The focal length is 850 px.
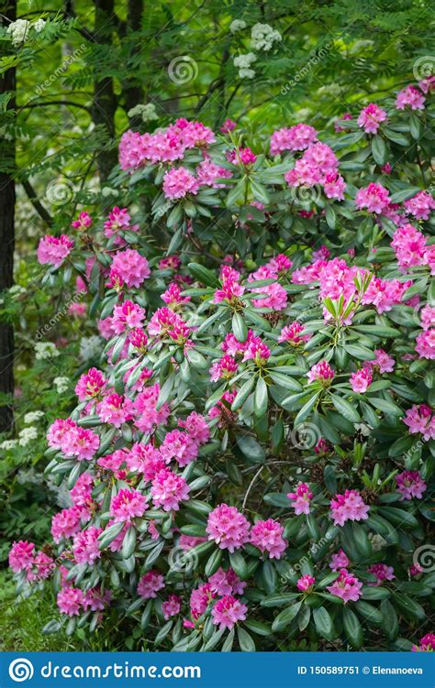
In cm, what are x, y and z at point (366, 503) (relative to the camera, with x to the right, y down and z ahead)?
(46, 49, 263)

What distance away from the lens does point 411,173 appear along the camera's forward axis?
11.3 ft

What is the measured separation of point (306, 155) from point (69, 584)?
180 centimetres

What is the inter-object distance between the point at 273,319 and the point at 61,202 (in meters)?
1.49

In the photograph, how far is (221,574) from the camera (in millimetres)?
2643

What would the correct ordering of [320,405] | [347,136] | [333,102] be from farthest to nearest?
[333,102], [347,136], [320,405]

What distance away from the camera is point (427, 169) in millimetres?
3680

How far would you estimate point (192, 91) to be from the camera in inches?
184

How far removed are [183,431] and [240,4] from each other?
1948 mm

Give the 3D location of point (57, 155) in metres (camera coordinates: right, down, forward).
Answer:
(-0.69, -0.81, 3.66)

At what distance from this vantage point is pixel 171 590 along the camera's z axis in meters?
3.02

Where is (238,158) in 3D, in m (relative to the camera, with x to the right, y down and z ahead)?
(0.08, -0.69, 3.16)

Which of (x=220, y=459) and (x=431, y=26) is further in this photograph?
(x=431, y=26)

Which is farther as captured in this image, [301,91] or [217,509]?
[301,91]

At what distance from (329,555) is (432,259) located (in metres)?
1.00

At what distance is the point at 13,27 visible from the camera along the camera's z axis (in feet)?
9.89

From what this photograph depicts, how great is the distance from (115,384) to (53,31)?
3.97 feet

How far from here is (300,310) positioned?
2.79 meters

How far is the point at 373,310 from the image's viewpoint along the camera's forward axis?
253 cm

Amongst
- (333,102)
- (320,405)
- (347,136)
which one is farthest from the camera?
(333,102)

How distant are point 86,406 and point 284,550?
32.4 inches

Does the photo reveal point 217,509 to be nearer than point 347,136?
Yes

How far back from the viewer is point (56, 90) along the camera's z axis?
13.9 feet
